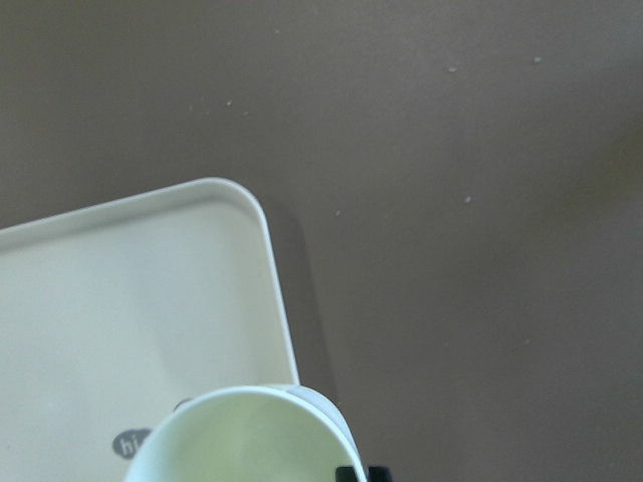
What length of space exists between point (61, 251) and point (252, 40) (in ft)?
0.580

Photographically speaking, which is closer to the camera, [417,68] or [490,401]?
[490,401]

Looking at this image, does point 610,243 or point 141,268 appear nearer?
point 610,243

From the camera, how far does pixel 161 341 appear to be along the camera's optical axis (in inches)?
10.67

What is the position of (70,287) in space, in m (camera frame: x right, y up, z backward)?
(-0.154, -0.030, -0.284)

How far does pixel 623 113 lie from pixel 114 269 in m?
0.301

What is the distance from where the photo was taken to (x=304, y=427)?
0.688 feet

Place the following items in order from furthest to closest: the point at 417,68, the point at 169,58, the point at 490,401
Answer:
the point at 169,58 → the point at 417,68 → the point at 490,401

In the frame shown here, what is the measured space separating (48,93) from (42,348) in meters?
0.166

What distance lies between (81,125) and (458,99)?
0.235m

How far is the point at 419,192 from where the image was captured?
25.9 cm

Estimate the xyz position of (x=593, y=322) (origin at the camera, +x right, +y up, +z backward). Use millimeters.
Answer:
(138, -42, -236)

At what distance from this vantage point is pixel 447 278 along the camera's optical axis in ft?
0.822

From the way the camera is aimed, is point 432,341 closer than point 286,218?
Yes

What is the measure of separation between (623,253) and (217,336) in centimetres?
22.2

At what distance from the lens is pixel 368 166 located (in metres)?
0.266

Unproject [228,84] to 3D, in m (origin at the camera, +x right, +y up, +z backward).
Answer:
(-0.058, 0.096, -0.287)

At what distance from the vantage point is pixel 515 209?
0.819 feet

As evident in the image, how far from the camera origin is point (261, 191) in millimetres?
274

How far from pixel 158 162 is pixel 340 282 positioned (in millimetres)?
136

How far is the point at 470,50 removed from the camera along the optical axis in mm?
265

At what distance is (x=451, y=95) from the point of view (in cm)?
26.4

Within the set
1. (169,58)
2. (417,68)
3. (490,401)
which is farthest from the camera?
(169,58)
